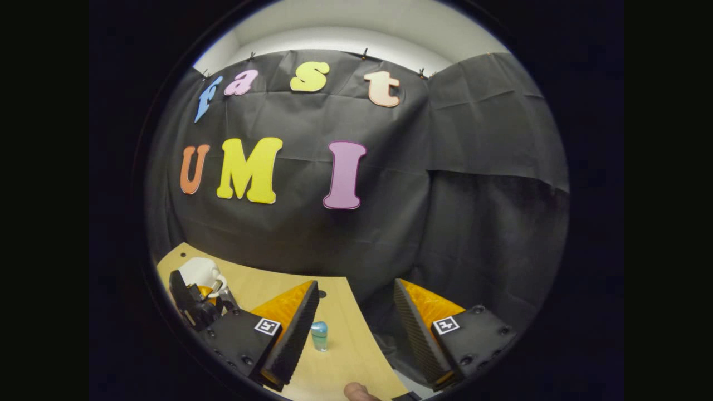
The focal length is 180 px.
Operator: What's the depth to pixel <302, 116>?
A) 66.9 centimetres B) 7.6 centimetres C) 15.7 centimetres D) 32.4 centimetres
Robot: A
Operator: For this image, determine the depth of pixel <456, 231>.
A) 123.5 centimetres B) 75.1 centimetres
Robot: B
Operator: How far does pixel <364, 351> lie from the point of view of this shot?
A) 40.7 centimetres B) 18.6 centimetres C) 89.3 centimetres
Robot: A
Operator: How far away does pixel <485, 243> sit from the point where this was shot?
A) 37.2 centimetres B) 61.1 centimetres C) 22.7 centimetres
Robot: B
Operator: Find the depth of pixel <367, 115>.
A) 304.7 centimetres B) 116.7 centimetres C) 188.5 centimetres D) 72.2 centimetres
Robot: D
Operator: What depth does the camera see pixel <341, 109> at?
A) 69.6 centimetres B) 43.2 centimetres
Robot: A
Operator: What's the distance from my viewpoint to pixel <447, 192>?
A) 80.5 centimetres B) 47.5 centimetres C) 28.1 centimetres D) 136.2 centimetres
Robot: A
